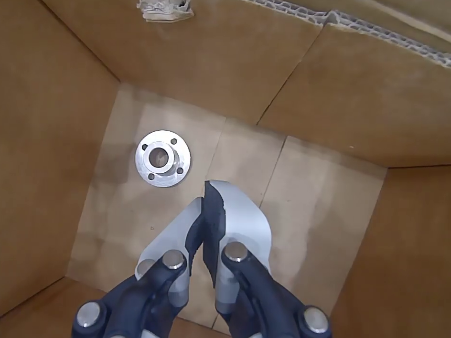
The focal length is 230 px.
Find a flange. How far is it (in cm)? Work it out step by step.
Location: (161, 155)
Edges: (162, 130), (162, 186)
Apparent size = 186 - 130 = 56 px
Actual size ≈ 5.5 cm
Distance = focal length · actual size / apparent size = 230 · 5.5 / 56 = 22.6 cm
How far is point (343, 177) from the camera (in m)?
0.222
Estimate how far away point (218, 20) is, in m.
0.095
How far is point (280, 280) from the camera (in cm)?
23.9
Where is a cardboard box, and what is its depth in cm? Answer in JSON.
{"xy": [61, 61], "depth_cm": 14.9}
